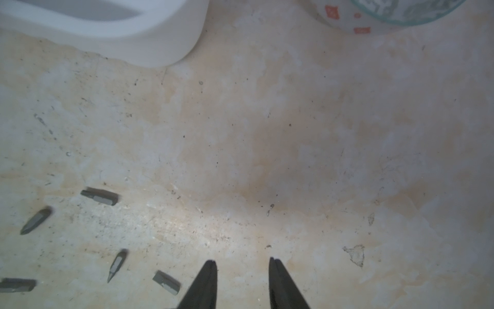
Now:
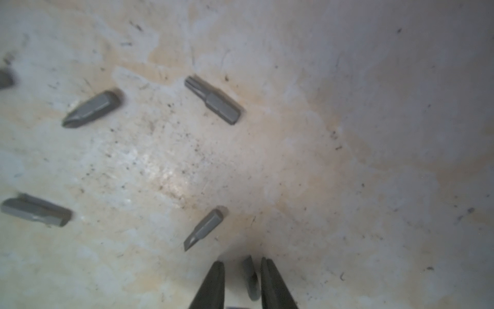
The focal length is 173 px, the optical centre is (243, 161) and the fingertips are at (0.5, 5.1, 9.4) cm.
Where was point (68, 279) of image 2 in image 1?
out of view
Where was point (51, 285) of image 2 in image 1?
out of view
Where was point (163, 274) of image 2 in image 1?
[102, 302]
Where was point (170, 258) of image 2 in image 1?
[103, 290]
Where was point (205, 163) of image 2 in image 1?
[107, 228]
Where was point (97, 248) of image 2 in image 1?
[55, 299]
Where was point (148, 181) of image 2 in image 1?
[77, 248]
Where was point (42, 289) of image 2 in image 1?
out of view
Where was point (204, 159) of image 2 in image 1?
[106, 226]
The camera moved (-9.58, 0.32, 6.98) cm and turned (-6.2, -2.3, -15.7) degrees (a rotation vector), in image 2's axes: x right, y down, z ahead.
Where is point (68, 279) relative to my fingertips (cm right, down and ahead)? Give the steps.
Same point in image 1: out of view, so can't triangulate
Estimated depth ≈ 9.2 cm
Right of the camera ≈ -9.4 cm
Down from the camera ≈ 5.8 cm
Offset = (right, down, depth) - fingertips = (-9.4, 5.8, 9.2) - (0.5, 5.1, 9.4) = (-9.9, 0.7, -0.2) cm
Between the fingers? no
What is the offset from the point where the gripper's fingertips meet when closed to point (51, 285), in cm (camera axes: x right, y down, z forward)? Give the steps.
Same point in image 1: out of view, so can't triangulate
Estimated depth ≈ 9.2 cm
Right of the camera ≈ -10.3 cm
Down from the camera ≈ 6.2 cm
Offset = (right, down, depth) - fingertips = (-10.3, 6.2, 9.2) - (0.5, 5.1, 9.4) = (-10.8, 1.1, -0.2) cm
Between the fingers? no
